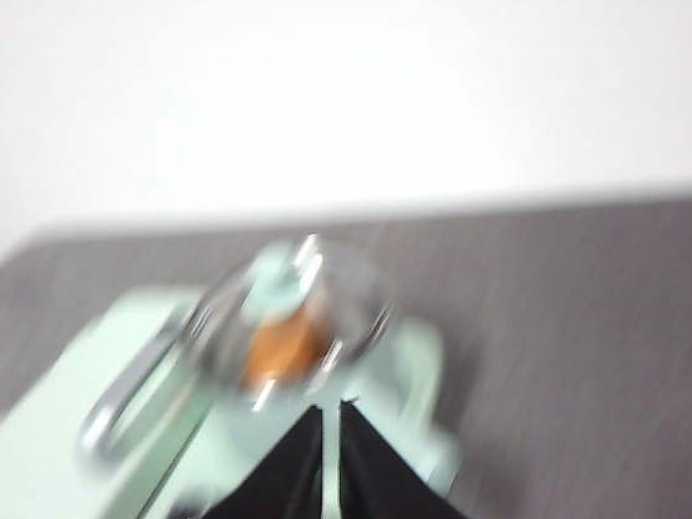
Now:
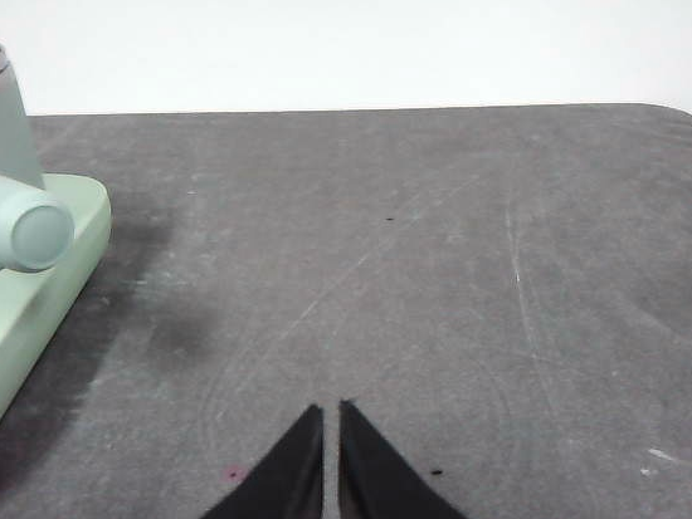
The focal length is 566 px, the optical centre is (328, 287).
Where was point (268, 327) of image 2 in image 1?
[578, 487]
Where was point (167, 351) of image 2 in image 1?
[495, 499]
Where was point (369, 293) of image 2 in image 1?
[674, 459]
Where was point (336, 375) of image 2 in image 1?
out of view
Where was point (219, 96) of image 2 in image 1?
[504, 190]
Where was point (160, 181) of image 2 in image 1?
[461, 298]
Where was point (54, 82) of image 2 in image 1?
[364, 187]
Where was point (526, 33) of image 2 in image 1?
out of view
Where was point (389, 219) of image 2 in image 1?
[691, 361]
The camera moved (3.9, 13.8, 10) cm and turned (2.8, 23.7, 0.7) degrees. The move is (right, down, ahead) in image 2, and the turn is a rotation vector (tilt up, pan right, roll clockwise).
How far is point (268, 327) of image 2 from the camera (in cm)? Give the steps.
Match in image 1: (578, 487)
Lens distortion: small
Corrected for the turn = (578, 487) rotated by (-2.8, -23.7, -0.7) degrees = (334, 498)
Parallax in y = 498 − 327 = 171 px
Pixels from centre = 498 − 287 = 211 px
Depth = (focal length × move down − pixels from centre × move ahead) ÷ parallax = (566 × 13.8 − 211 × 10) ÷ 171 = (7810.8 − 2110) ÷ 171 = 5700.8 ÷ 171 = 33.3 cm
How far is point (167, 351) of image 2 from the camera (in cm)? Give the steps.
Match in image 1: (495, 499)
Lens distortion: small
Corrected for the turn = (495, 499) rotated by (-2.8, -23.7, -0.7) degrees = (259, 523)
Parallax in y = 523 − 351 = 172 px
Pixels from centre = 523 − 287 = 236 px
Depth = (focal length × move down − pixels from centre × move ahead) ÷ parallax = (566 × 13.8 − 236 × 10) ÷ 172 = (7810.8 − 2360) ÷ 172 = 5450.8 ÷ 172 = 31.7 cm
